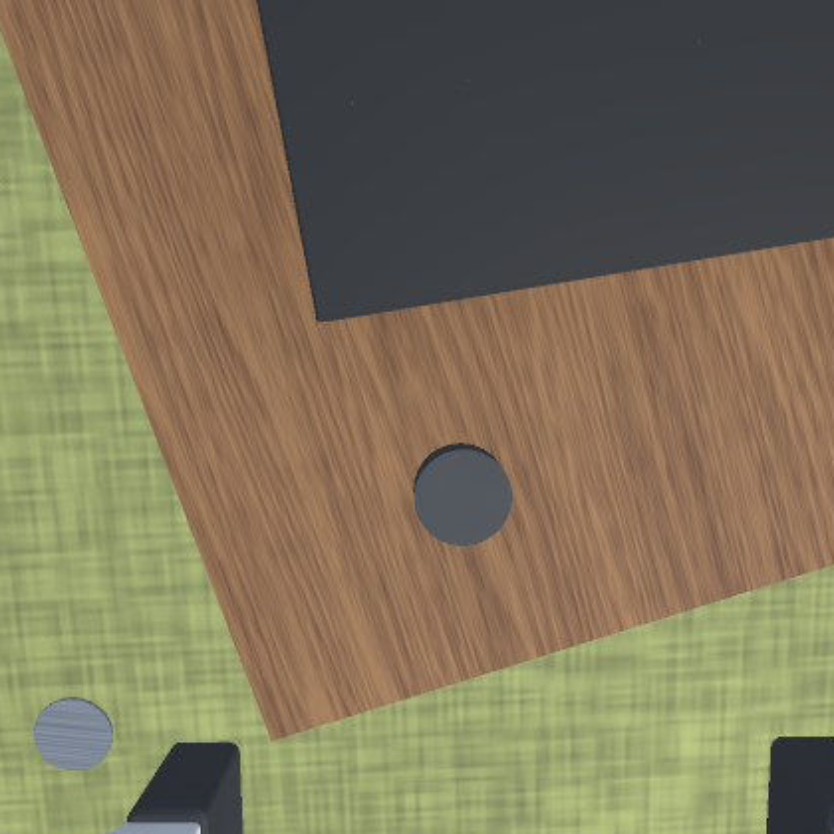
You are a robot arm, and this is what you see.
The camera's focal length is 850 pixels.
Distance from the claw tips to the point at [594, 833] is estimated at 7.3 inches.
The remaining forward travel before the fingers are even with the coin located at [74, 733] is 5.6 inches.
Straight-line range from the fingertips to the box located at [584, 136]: 6.3 inches.
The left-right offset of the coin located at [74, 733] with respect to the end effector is 4.9 inches left.
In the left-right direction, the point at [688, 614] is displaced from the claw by 2.8 inches right.
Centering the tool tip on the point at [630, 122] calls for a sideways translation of 1.5 inches right.
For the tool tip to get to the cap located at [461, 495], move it 0.1 inches left, 0.9 inches up and 5.2 inches forward.
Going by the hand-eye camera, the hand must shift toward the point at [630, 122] up.
